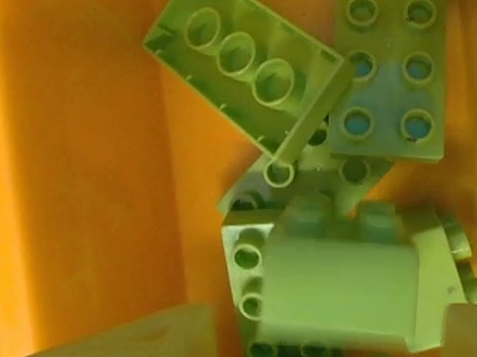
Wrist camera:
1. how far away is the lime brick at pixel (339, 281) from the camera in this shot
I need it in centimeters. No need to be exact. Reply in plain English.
Roughly 12 cm.
